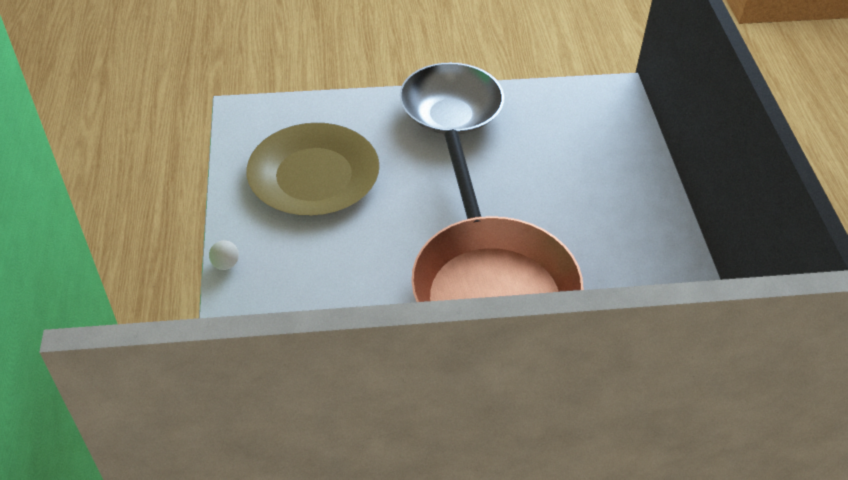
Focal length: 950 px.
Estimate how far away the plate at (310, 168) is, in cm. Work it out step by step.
Physical size ≈ 20.9 cm
Opposite edges: (246, 168), (378, 168)
Size in pixels = 378 - 246 = 132 px
Depth = focal length · physical size / size in pixels = 950 · 20.9 / 132 = 150.4 cm
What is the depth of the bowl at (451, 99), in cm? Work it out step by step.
Physical size ≈ 17.4 cm
Opposite edges: (400, 99), (503, 99)
Size in pixels = 503 - 400 = 103 px
Depth = focal length · physical size / size in pixels = 950 · 17.4 / 103 = 160.5 cm
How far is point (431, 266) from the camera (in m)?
1.376
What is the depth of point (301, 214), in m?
1.438
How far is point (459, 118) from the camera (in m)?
1.612
